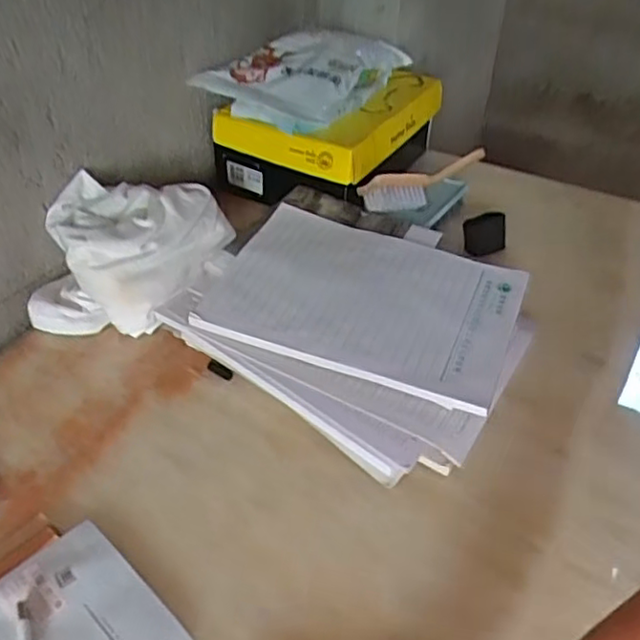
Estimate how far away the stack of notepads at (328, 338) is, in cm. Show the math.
Edge pixels: (220, 254), (493, 405)
Real size ≈ 28.9 cm
Size in the image = √((493 − 220)² + (405 − 254)²) = 312 px
Focal length ≈ 660 px
Depth = focal length × real size / size in the image = 660 × 28.9 / 312 = 61.1 cm
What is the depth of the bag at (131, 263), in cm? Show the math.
Edge pixels: (45, 229), (234, 229)
Real size ≈ 18.1 cm
Size in the image = 234 − 45 = 189 px
Depth = focal length × real size / size in the image = 660 × 18.1 / 189 = 63.2 cm
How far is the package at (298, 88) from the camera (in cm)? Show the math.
Edge pixels: (188, 84), (411, 59)
Real size ≈ 26.3 cm
Size in the image = √((411 − 188)² + (84 − 59)²) = 224 px
Depth = focal length × real size / size in the image = 660 × 26.3 / 224 = 77.5 cm
